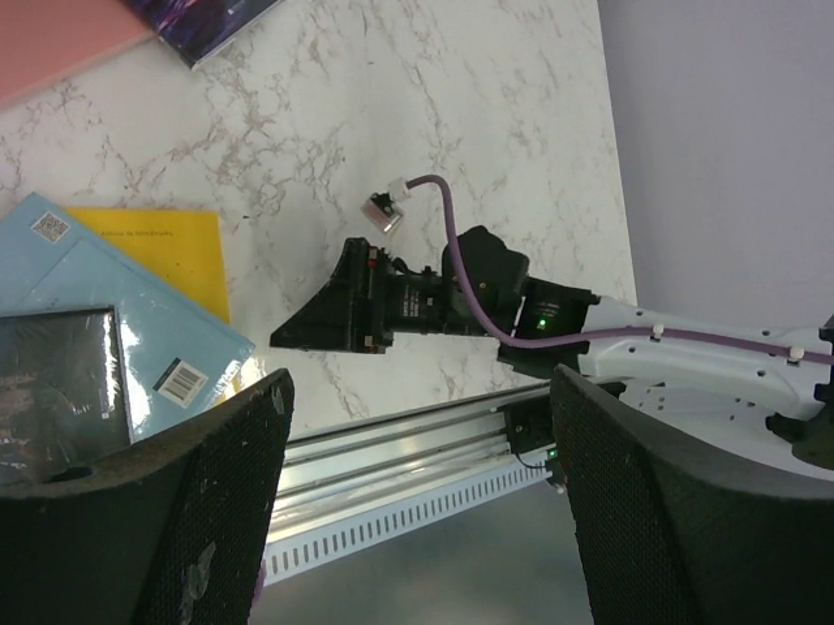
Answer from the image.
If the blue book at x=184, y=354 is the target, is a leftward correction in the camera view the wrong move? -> No
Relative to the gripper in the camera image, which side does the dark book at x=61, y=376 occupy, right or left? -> Left
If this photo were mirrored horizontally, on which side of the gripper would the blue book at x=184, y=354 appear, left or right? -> Right
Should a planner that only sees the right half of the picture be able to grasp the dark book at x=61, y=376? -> No
